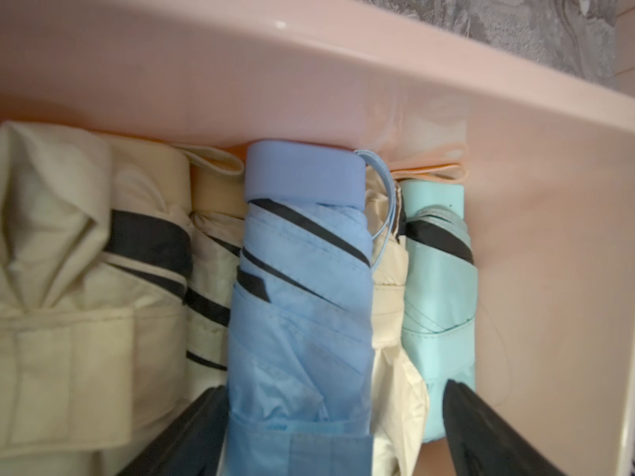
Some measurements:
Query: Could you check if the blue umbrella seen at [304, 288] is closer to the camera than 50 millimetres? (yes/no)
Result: No.
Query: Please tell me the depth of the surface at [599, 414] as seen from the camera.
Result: 12.1 centimetres.
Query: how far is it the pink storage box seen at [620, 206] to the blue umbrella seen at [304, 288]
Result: 14.4 centimetres.
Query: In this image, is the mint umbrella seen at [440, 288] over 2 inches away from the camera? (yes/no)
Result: Yes.
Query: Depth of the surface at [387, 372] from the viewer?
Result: 12.7 centimetres.
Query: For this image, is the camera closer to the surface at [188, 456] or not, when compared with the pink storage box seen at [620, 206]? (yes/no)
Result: Yes.
